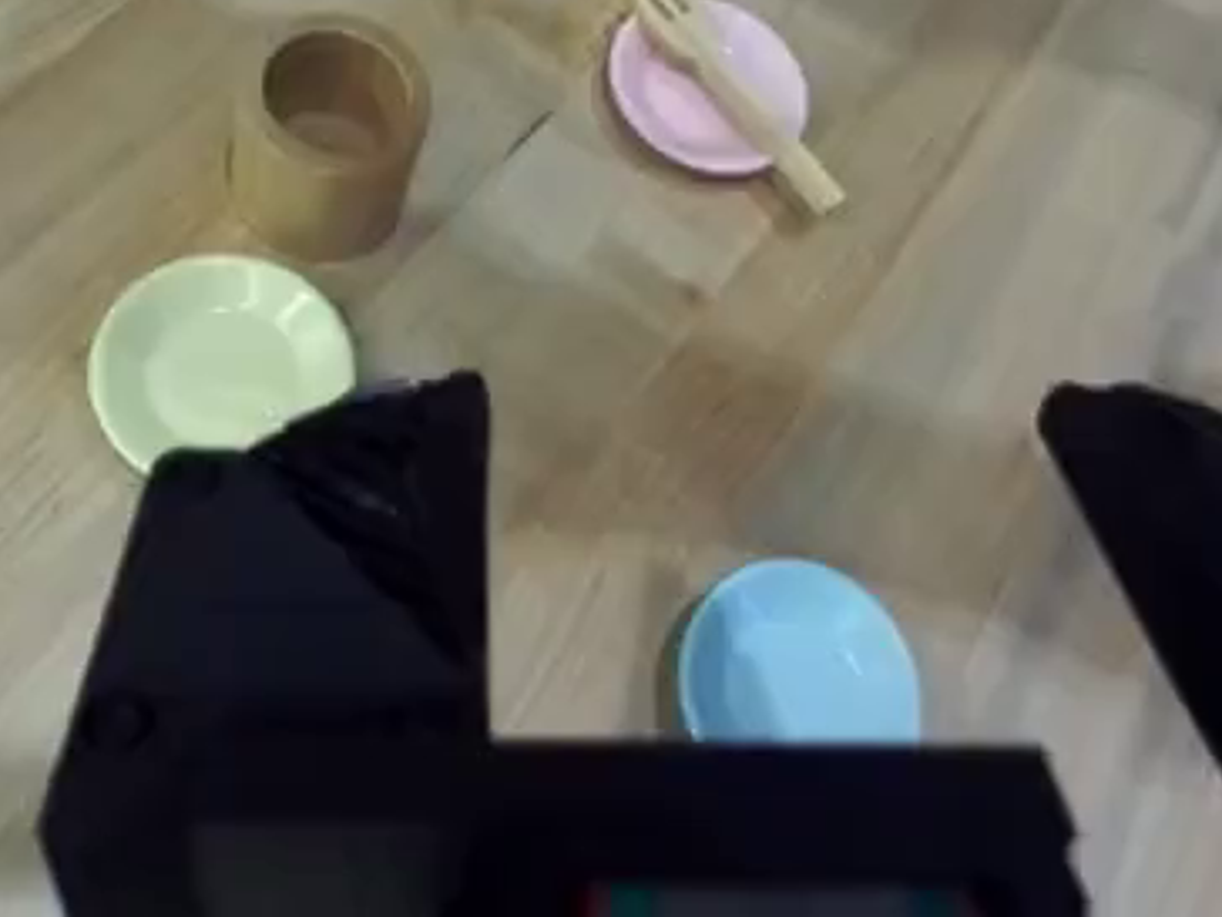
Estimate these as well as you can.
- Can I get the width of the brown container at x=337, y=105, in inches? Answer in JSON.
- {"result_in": 2.1}
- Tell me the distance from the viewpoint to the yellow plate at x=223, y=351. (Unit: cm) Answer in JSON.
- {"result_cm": 38.5}
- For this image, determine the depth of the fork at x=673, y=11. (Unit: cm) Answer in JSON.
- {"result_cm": 46.7}
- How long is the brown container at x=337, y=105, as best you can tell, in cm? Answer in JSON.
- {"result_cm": 7.8}
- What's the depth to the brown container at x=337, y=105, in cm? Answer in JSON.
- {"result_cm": 40.5}
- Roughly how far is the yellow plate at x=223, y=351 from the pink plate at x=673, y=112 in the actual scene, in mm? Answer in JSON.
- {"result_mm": 192}
